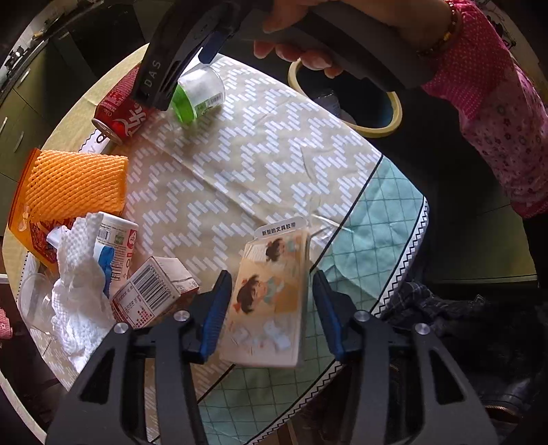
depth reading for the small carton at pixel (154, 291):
124 mm
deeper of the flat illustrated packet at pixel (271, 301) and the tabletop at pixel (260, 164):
the tabletop
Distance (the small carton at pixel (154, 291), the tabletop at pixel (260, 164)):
145 mm
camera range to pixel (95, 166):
132 mm
